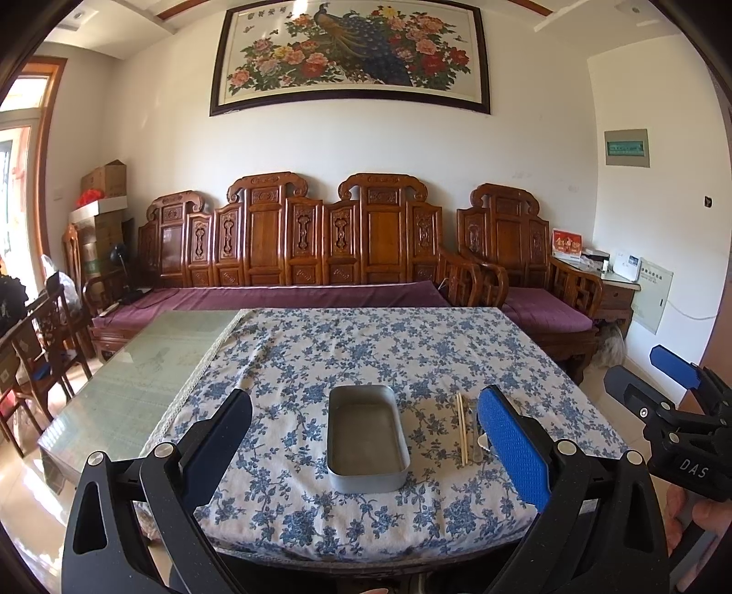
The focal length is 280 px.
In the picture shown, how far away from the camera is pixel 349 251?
1600 mm

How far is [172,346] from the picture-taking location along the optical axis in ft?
2.360

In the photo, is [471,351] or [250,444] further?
[471,351]

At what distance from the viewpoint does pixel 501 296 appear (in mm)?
1102

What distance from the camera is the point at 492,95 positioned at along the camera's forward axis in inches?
51.51

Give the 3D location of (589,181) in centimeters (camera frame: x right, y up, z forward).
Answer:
(174.2, 100.9, 149.6)

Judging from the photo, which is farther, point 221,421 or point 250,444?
point 250,444

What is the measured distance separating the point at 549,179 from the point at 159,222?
108.78 inches

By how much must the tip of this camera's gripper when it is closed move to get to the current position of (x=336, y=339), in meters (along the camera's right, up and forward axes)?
(-0.084, -0.048, 0.670)

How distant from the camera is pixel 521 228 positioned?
158.2 cm

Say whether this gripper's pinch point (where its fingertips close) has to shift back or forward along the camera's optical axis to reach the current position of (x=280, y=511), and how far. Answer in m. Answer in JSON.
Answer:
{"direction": "forward", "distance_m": 0.191}

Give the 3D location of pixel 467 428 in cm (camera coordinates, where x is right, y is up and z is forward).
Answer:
(19.7, -22.7, 48.4)

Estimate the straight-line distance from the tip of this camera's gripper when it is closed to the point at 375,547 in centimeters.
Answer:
31.9

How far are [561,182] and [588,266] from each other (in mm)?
644

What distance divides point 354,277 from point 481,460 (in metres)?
1.326

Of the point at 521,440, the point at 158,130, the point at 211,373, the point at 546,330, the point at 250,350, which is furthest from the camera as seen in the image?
the point at 158,130

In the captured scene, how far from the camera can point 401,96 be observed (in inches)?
52.27

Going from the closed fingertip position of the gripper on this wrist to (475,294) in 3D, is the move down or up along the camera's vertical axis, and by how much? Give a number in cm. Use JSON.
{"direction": "up", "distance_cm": 10.5}

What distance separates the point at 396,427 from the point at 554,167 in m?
2.049

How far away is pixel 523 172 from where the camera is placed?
1509mm

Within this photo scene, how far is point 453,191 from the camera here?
62.05 inches

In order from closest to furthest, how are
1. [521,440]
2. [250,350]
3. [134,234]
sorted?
[521,440] → [250,350] → [134,234]

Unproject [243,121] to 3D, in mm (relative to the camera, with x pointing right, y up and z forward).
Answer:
(-774, 1201, 1358)

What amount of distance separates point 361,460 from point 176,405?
1.383 feet

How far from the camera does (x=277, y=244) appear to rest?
1579mm

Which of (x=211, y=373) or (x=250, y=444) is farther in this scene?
(x=211, y=373)

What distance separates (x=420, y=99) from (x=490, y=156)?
574 mm
